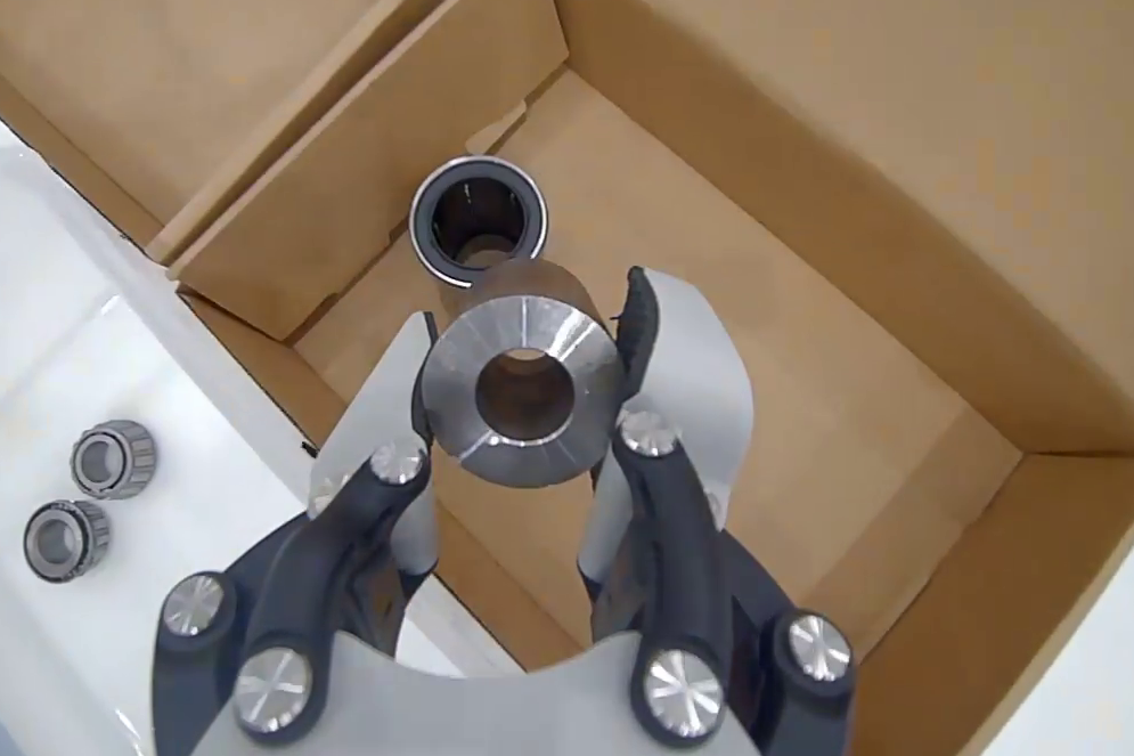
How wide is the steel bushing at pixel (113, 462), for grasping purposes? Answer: 39 millimeters
